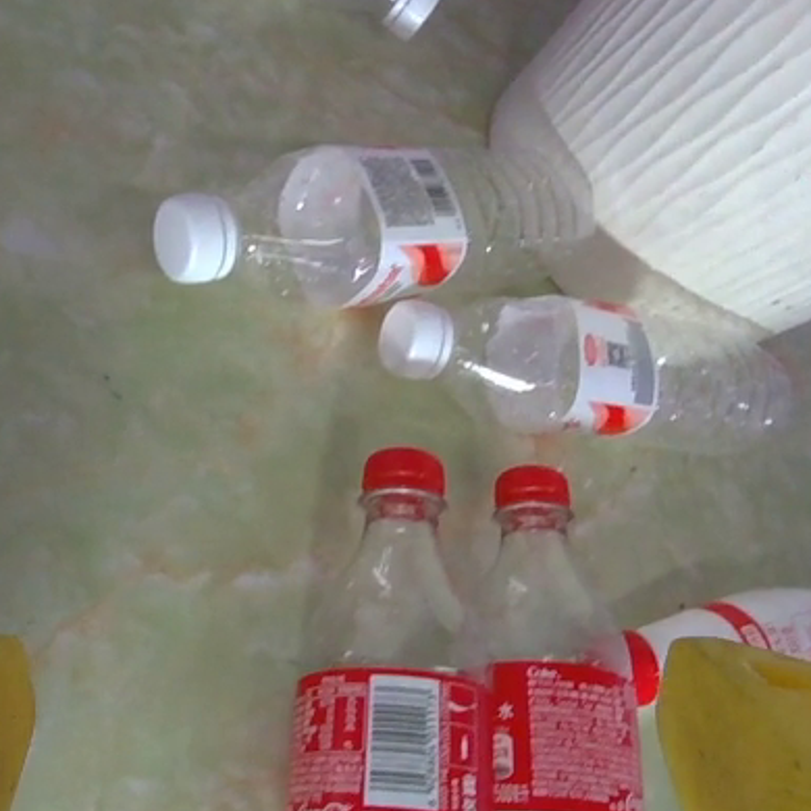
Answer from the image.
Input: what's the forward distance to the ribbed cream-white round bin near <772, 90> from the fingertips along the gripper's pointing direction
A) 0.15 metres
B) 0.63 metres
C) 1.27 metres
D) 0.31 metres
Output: D)
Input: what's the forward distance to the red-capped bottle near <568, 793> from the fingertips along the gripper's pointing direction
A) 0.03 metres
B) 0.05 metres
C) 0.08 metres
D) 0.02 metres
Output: C)
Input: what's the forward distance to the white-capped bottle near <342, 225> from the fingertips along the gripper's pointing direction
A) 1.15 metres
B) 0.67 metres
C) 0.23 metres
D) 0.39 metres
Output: C)
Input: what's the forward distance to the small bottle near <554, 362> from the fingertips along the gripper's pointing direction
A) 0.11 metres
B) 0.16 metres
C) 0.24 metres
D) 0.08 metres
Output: C)
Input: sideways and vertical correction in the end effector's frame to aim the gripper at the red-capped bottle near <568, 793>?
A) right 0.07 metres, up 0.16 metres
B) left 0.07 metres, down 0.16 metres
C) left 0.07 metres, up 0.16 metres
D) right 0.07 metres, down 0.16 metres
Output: D)
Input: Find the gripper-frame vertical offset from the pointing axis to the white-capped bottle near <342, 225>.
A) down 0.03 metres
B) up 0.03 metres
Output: A)
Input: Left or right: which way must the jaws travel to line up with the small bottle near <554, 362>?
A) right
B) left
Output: A)
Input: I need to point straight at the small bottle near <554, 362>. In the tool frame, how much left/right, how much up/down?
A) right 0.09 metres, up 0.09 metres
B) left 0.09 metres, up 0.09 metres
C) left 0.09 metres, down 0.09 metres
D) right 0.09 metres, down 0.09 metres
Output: D)
